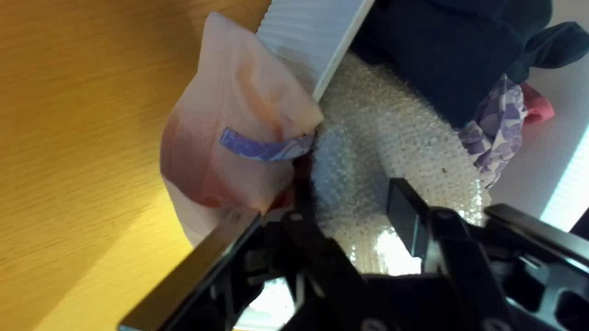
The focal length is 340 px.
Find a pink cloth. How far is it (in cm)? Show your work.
Location: (244, 95)
Edges: (184, 229), (271, 55)
Size in pixels = sqrt((271 - 184)**2 + (229 - 55)**2) = 195 px
True size ~ 9.0 cm
Distance from the camera = focal length * true size / size in pixels = 340 * 9.0 / 195 = 15.7 cm
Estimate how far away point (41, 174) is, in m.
0.28
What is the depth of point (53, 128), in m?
0.27
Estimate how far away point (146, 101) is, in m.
0.28
